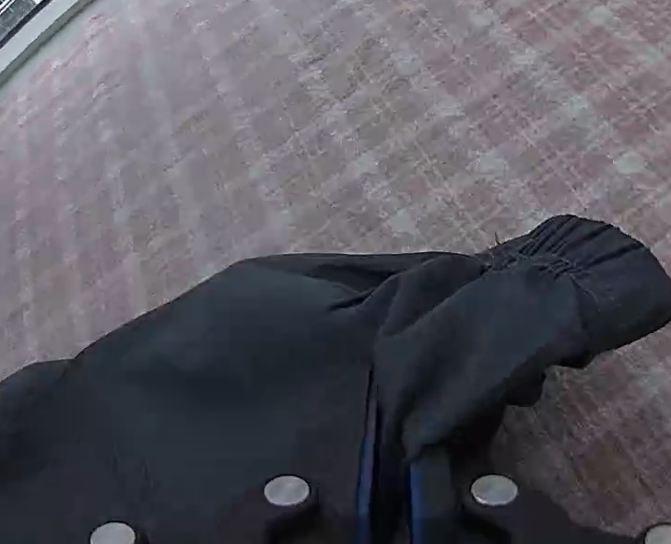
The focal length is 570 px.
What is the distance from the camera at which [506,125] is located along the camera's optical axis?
0.246m

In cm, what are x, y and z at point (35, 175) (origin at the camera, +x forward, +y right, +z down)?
(41.0, -24.6, -7.4)

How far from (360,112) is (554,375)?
16.5cm

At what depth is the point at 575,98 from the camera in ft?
0.773

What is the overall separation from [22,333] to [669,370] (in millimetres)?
372

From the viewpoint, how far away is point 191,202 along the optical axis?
31.3cm

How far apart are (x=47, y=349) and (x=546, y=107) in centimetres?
31.8

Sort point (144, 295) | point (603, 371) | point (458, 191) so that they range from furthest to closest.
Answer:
point (144, 295), point (458, 191), point (603, 371)

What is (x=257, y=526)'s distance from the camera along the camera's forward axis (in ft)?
0.248

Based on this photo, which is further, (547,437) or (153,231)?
(153,231)

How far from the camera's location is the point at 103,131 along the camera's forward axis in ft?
1.265

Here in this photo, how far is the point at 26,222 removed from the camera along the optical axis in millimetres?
389

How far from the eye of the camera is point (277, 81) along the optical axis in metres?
0.323

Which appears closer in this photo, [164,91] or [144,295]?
[144,295]

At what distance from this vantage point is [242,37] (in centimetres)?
35.7

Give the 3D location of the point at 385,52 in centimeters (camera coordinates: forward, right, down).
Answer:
(29.5, 2.6, -12.1)

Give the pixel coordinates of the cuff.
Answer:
(584,264)

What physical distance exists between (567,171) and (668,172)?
4.5 centimetres
